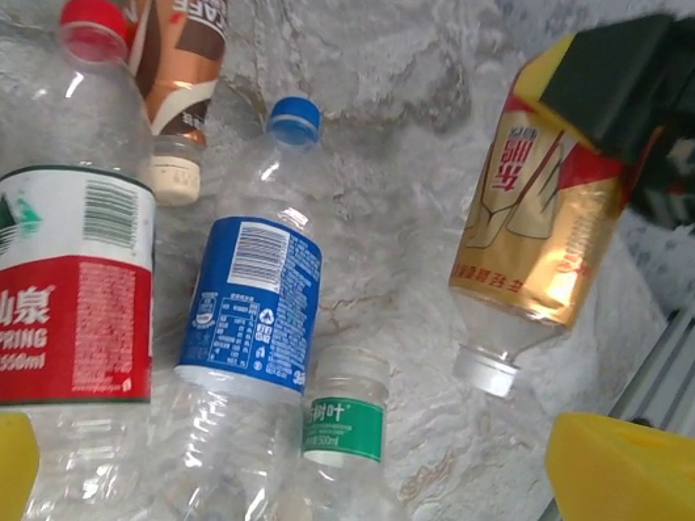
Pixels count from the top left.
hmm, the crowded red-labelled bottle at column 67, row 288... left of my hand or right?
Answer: left
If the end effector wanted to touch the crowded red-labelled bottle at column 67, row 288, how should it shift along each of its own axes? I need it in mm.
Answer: left 81 mm; down 22 mm; forward 94 mm
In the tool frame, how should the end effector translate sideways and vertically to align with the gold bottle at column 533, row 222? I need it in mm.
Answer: right 120 mm; down 25 mm
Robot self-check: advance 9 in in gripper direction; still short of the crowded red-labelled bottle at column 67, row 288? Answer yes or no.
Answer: no
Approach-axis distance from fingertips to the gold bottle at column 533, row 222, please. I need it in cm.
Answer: ~16.5 cm
